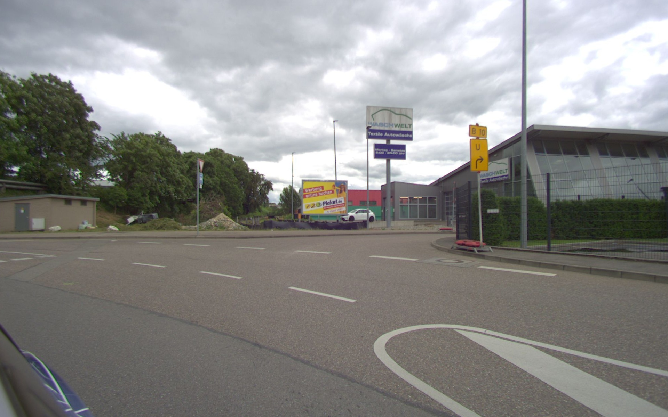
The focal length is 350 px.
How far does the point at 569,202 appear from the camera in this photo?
624 inches

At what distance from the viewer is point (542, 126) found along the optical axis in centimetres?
3251

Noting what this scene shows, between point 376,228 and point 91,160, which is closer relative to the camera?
point 376,228

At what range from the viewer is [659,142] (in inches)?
1424

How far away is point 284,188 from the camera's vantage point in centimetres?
6402

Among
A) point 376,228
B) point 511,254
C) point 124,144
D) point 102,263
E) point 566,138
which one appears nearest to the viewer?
point 511,254

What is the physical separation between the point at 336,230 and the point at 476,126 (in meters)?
17.3

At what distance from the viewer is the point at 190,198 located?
65.9 metres

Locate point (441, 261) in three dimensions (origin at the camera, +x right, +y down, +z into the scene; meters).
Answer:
(2.83, 1.32, 8.70)

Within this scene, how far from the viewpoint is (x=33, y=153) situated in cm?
4223

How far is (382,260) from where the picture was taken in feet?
30.2

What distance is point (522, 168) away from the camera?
34.2 ft

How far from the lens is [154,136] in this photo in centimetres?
6602

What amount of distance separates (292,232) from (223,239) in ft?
19.8

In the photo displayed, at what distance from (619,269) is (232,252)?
10.3 m

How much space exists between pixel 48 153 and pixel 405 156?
42.1m

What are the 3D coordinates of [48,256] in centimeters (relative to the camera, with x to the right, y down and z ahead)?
(-959, 165, 1186)

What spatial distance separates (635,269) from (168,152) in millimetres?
62716

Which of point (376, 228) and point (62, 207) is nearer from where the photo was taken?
point (376, 228)

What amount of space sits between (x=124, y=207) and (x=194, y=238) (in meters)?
45.4

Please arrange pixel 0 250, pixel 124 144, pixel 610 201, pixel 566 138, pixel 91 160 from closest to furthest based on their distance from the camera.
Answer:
pixel 0 250 → pixel 610 201 → pixel 566 138 → pixel 91 160 → pixel 124 144

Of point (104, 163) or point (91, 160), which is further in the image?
point (104, 163)

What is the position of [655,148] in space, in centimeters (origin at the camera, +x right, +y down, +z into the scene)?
(3458, -604, 3676)
